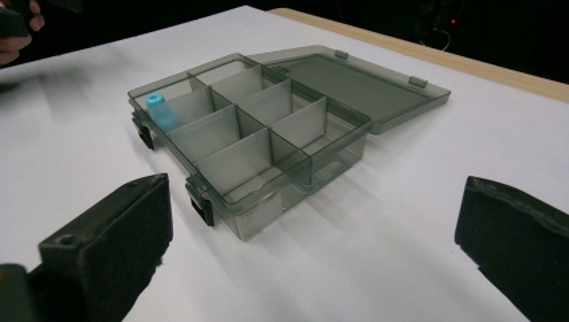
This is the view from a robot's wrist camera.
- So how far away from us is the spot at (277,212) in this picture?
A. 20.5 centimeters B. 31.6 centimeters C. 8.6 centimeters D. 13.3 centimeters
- A
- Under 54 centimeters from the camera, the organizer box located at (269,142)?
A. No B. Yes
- B
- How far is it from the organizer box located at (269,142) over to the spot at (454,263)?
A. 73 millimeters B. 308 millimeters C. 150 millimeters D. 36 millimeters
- C
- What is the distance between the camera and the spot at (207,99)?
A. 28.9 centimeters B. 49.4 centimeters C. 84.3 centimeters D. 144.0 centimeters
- A
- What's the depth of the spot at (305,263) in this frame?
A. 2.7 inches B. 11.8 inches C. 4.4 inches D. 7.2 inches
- D
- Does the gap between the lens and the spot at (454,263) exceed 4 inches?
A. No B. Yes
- B
